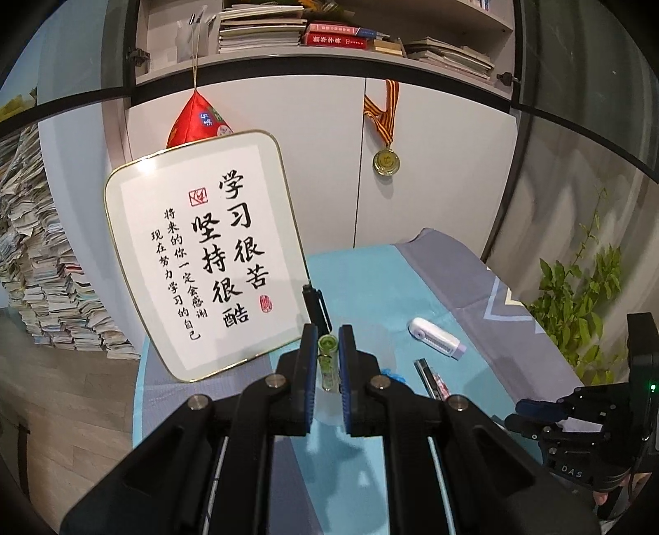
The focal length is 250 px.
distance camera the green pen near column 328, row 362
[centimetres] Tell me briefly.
About 12.8cm.
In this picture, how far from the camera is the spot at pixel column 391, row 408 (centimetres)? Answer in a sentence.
I'd say 6.7cm.
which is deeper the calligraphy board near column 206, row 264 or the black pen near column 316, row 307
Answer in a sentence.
The more distant is the calligraphy board.
